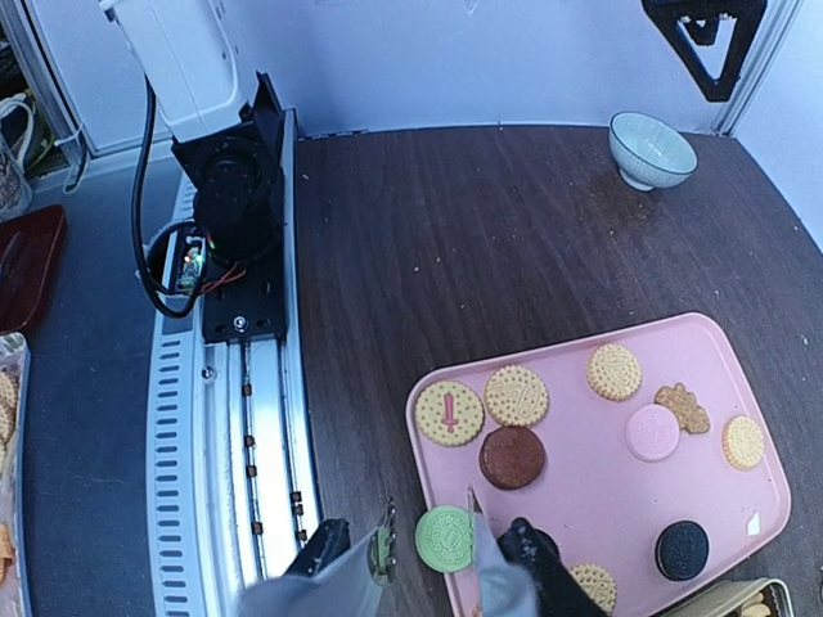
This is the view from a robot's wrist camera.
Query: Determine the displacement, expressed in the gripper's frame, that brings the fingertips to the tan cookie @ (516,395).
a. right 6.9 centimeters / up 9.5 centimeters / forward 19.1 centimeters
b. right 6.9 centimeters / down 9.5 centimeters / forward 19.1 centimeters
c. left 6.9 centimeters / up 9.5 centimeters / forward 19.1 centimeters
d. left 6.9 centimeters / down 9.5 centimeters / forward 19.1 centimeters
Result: b. right 6.9 centimeters / down 9.5 centimeters / forward 19.1 centimeters
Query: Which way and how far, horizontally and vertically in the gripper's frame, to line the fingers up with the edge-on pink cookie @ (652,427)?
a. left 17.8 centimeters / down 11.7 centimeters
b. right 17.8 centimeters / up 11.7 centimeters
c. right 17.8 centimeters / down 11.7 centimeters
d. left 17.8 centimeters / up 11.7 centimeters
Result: c. right 17.8 centimeters / down 11.7 centimeters
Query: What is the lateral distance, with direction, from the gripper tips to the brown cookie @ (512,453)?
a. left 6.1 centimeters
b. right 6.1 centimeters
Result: b. right 6.1 centimeters
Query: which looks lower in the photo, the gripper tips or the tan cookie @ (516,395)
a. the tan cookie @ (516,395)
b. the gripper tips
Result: b. the gripper tips
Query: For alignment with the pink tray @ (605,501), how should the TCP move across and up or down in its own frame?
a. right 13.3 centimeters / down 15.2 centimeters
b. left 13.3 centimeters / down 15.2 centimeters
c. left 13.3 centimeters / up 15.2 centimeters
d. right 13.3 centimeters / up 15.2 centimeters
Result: a. right 13.3 centimeters / down 15.2 centimeters
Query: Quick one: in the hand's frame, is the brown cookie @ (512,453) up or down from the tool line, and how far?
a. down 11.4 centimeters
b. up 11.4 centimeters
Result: a. down 11.4 centimeters
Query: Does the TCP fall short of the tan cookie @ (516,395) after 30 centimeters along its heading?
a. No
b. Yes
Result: a. No
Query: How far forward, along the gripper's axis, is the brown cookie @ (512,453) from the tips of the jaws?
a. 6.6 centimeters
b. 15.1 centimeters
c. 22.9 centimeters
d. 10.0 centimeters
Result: b. 15.1 centimeters
